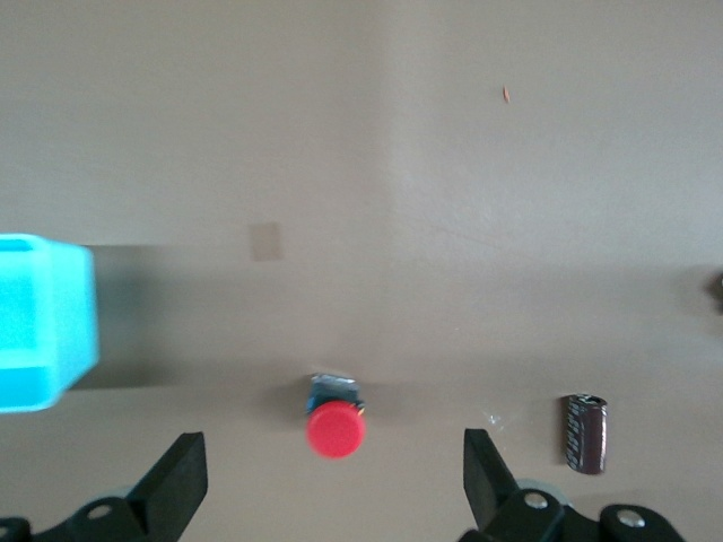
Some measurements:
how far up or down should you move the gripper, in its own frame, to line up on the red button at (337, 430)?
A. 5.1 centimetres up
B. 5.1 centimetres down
B
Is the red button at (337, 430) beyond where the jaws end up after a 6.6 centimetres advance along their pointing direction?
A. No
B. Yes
B
